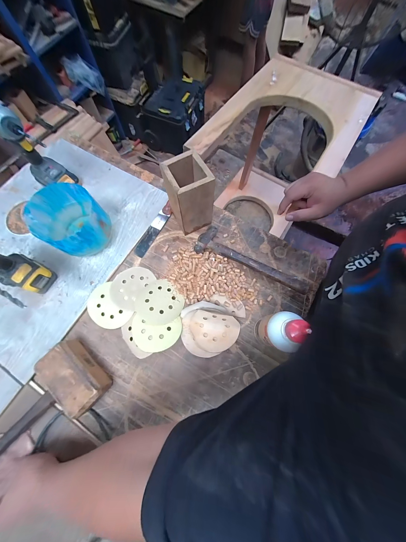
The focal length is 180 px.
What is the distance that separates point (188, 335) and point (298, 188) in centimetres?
41.0

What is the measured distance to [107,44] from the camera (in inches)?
45.99

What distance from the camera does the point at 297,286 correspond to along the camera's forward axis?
43.2cm

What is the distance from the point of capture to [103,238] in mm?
471

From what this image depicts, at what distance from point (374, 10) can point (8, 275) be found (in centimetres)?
252.3

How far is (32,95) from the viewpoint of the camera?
104.7 cm

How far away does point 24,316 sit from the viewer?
1.486ft

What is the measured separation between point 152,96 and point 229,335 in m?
1.907

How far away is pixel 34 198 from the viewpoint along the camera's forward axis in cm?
42.7

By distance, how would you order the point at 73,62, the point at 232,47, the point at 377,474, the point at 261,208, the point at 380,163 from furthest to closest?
the point at 232,47 → the point at 73,62 → the point at 261,208 → the point at 380,163 → the point at 377,474

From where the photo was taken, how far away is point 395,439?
11.5 centimetres

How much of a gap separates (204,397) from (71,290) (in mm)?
426

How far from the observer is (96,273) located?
49.1cm

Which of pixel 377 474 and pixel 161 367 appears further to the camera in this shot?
pixel 161 367

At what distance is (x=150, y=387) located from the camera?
42.0cm

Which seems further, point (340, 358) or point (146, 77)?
point (146, 77)

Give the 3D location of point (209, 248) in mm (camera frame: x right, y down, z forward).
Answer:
(18, -62, 496)

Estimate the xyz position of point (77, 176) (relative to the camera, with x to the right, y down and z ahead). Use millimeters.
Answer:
(-400, -301, 577)

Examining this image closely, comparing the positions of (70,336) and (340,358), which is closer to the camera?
(340,358)

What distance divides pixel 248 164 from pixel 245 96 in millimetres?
313

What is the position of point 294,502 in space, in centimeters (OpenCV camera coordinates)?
(6.5, 16.4, 12.9)

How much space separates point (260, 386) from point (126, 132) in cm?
211.9

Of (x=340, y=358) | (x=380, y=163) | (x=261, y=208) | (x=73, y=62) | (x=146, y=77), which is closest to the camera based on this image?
(x=340, y=358)
